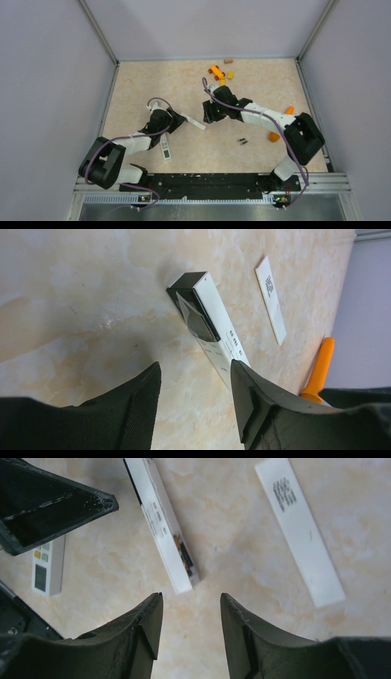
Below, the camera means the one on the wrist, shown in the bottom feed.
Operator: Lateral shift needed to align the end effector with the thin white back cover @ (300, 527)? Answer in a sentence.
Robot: The left/right gap between the gripper fingers and the thin white back cover @ (300, 527) measures 10.4 centimetres to the right.
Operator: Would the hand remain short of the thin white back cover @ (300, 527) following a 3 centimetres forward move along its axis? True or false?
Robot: True
